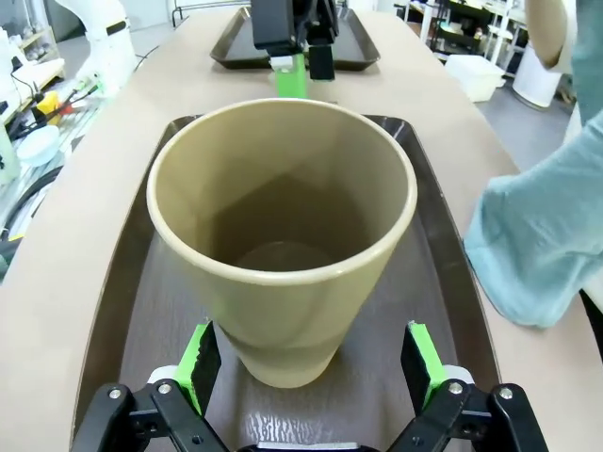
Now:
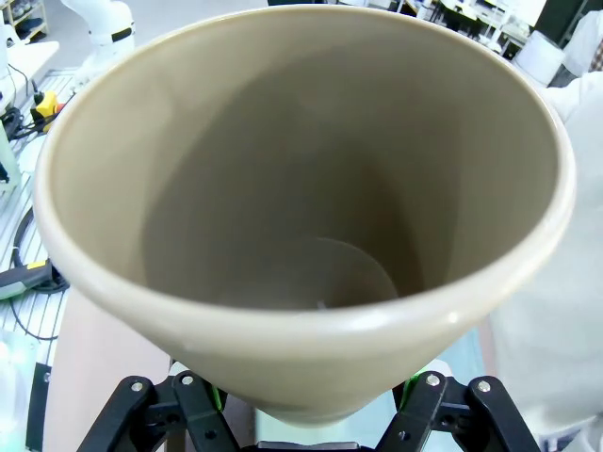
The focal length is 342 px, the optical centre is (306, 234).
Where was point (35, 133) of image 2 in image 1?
[37, 131]
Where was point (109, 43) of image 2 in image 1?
[105, 37]
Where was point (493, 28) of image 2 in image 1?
[500, 16]
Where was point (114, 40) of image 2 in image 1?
[109, 33]
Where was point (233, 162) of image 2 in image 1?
out of view
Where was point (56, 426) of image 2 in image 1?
out of view
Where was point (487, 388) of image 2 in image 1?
on the gripper
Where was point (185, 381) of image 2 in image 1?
on the gripper
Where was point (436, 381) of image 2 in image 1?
on the gripper
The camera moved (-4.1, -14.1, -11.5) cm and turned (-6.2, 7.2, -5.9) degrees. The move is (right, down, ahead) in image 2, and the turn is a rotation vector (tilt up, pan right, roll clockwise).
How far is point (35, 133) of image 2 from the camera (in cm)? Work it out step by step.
In image 1: (37, 131)
Lens distortion: too large to triangulate
Estimated depth ~ 63.4 cm
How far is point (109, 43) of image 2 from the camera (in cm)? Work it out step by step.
In image 1: (105, 37)
Lens distortion: too large to triangulate
Estimated depth ~ 63.0 cm
